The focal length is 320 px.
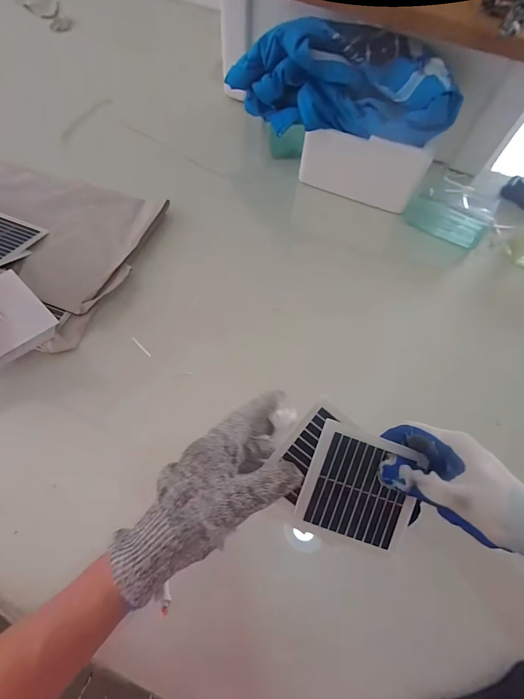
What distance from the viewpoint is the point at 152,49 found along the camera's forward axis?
1.225 metres

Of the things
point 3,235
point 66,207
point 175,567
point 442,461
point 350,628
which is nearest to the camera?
point 175,567

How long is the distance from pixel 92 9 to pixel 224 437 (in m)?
1.521

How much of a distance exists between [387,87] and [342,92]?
0.068 meters

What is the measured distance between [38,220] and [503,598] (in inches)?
30.23

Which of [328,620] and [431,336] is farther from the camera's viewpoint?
[431,336]

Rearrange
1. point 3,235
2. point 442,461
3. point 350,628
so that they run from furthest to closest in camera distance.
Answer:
1. point 3,235
2. point 350,628
3. point 442,461

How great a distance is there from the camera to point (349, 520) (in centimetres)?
27.1

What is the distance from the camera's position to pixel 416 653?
0.355 meters

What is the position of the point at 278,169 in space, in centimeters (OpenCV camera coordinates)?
(3.2, -34.5, 62.0)

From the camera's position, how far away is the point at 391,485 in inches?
10.37

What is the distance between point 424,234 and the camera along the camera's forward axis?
0.561 metres

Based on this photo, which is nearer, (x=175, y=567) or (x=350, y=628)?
(x=175, y=567)

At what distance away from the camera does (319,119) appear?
489 mm

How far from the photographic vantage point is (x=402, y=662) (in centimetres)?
35.9

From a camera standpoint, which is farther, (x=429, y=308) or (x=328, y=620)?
(x=429, y=308)

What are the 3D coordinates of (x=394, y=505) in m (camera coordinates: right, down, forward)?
(0.112, 0.132, 0.273)

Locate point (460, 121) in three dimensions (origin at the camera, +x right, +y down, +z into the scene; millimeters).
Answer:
(351, -401, 571)

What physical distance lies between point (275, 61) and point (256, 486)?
591 mm

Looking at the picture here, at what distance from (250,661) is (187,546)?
1.083ft

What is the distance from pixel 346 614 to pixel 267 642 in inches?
4.26

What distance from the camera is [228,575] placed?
17.61 inches

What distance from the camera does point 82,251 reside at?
1.622 ft
